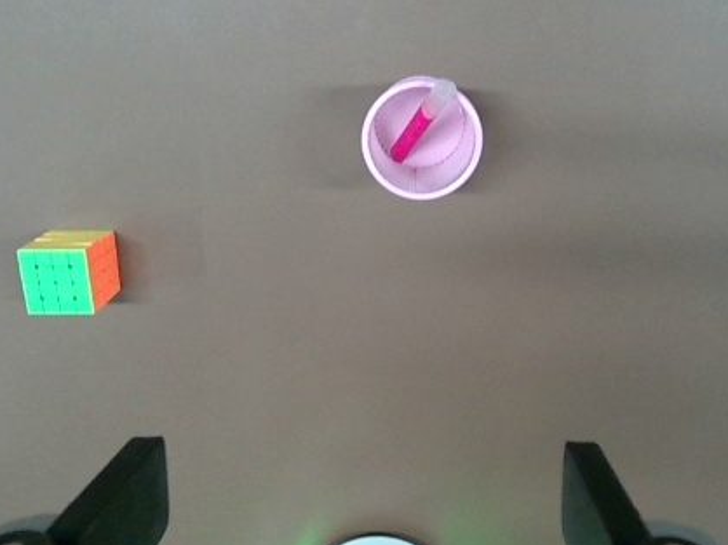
**Which has the larger depth value, the spot at pixel x=516, y=131 or the spot at pixel x=317, y=429?
(A) the spot at pixel x=317, y=429
(B) the spot at pixel x=516, y=131**
(A)

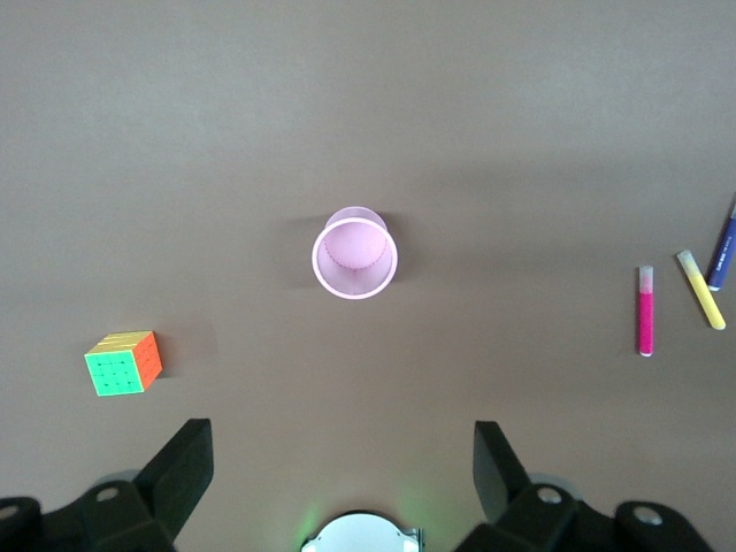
**Which has the larger depth value, the spot at pixel x=652, y=131 or the spot at pixel x=113, y=473?
(A) the spot at pixel x=652, y=131
(B) the spot at pixel x=113, y=473**
(B)

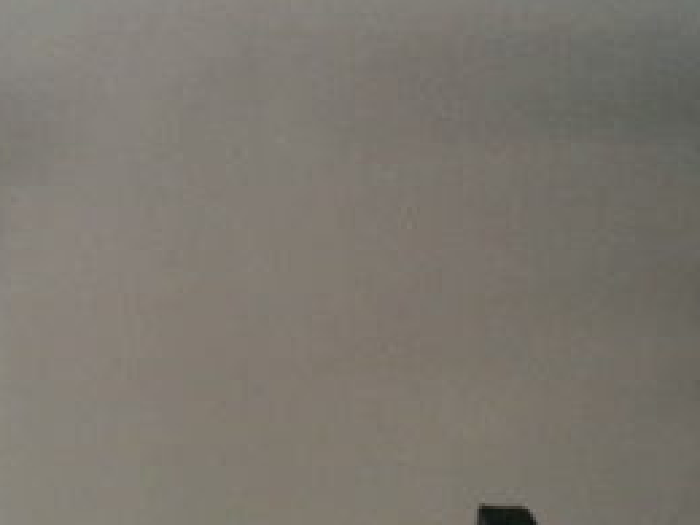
**Which has the larger depth value, the spot at pixel x=235, y=448 or the spot at pixel x=57, y=1?
(A) the spot at pixel x=235, y=448
(B) the spot at pixel x=57, y=1**
(A)

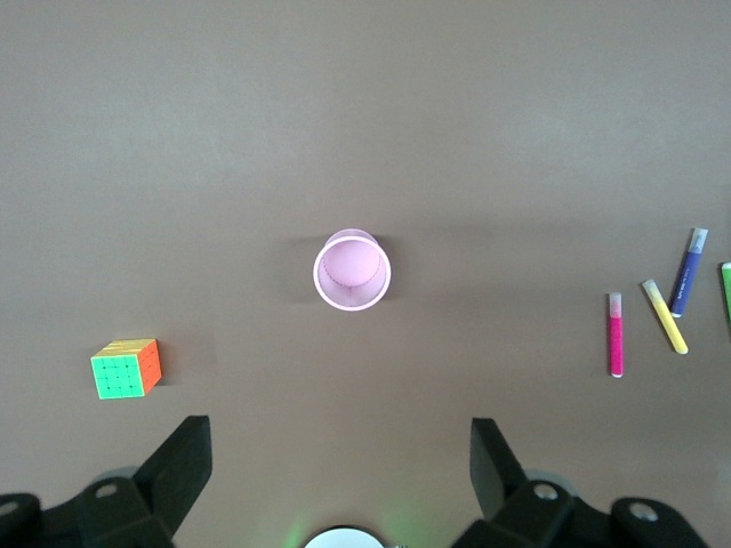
**Which has the larger depth value, the spot at pixel x=684, y=228 or the spot at pixel x=122, y=47?
(A) the spot at pixel x=122, y=47
(B) the spot at pixel x=684, y=228**
(B)

